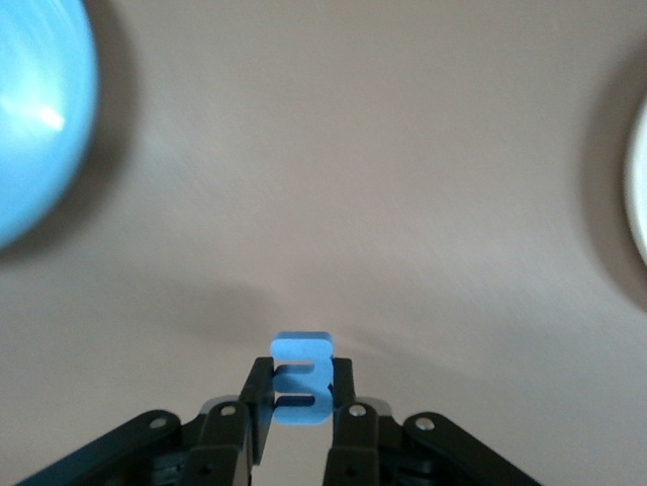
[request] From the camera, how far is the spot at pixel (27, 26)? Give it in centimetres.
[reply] Approximately 20.8 cm.
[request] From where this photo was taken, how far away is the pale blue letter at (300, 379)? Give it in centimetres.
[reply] Approximately 14.7 cm.
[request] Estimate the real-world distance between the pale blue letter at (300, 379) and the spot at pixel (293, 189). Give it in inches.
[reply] Approximately 4.4 in.
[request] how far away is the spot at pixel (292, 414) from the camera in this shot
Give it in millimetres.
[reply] Approximately 149 mm.
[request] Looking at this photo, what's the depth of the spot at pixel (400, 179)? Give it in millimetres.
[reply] Approximately 225 mm.
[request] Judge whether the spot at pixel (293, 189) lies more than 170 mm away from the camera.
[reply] Yep.
